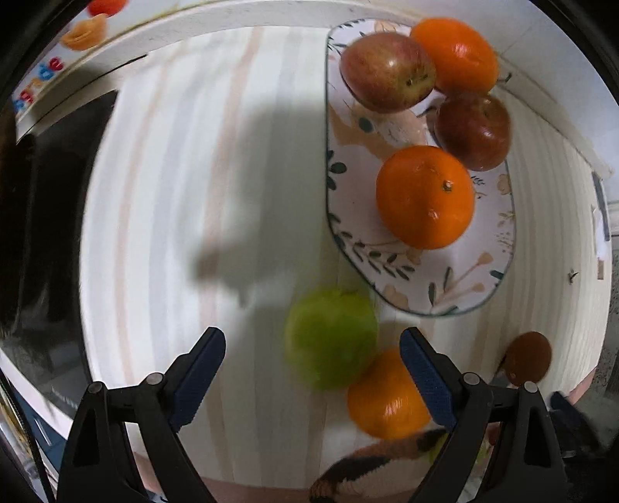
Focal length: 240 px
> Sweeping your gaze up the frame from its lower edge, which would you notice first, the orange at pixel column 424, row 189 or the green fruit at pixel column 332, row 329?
The green fruit
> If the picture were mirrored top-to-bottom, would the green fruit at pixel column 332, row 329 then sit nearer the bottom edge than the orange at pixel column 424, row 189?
No
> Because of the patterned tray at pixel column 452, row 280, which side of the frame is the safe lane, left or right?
Left
